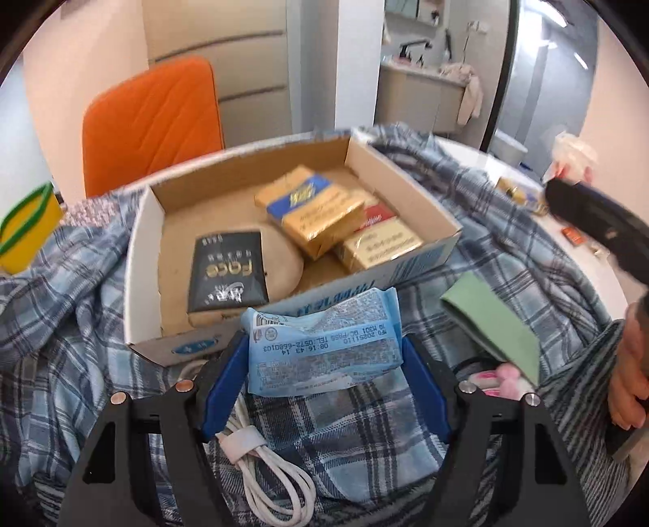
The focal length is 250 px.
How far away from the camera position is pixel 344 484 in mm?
95

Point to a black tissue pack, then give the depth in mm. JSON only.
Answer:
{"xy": [227, 271], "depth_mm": 141}

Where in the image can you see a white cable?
[267, 465]

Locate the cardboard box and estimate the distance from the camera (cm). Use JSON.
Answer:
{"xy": [146, 259], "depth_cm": 17.0}

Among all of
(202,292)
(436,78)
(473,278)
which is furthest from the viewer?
(436,78)

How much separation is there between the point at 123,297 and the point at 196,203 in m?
0.13

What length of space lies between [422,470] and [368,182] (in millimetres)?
272

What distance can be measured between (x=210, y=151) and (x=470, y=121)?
193.8 cm

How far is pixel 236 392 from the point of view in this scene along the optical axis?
89 millimetres

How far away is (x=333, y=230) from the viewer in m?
0.17

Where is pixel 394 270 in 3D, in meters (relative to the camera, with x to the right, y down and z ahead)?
(0.047, 0.000, 0.161)

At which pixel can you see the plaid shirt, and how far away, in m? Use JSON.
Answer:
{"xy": [345, 446], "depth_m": 0.111}

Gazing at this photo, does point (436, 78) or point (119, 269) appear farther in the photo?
point (436, 78)

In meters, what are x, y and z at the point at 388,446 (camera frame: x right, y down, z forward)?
(0.035, 0.095, 0.107)

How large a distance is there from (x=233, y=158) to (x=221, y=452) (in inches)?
10.23

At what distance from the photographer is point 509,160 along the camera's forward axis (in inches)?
62.08

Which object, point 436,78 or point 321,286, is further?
point 436,78

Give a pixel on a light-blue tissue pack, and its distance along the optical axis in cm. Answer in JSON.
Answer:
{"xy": [324, 348], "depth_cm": 10.4}

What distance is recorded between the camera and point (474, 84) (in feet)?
3.54

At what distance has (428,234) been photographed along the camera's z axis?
205 mm

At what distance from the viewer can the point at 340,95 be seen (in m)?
0.98

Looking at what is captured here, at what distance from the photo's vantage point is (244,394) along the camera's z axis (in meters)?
0.13
